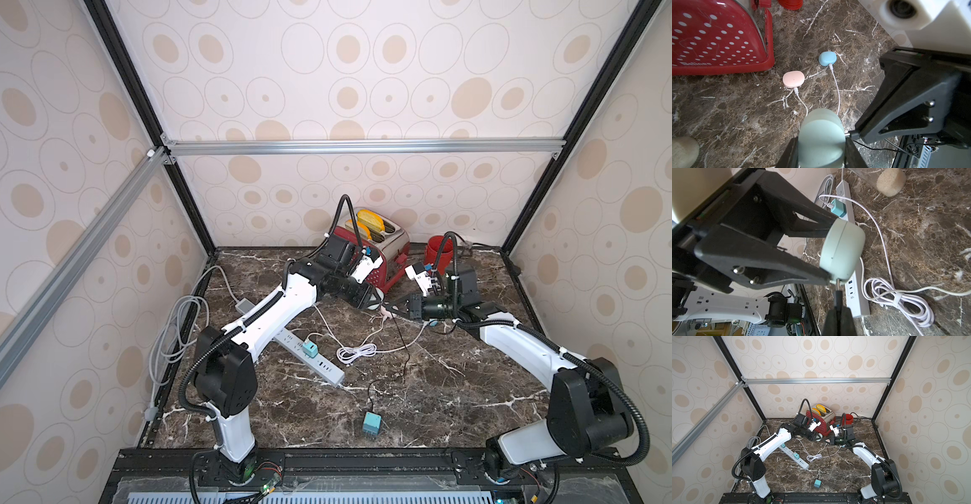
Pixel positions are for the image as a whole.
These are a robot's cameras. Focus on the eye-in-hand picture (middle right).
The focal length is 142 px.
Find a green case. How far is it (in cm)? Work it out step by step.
Pixel: (842, 252)
Opposite edges: (830, 279), (852, 223)
Size in the image = √((852 − 830)² + (279 − 223)²) = 60 px
Actual size ≈ 4.1 cm
Depth = focal length × actual size / size in the image = 142 × 4.1 / 60 = 9.7 cm
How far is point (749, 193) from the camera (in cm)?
11.3
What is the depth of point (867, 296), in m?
0.298
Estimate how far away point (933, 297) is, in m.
0.230
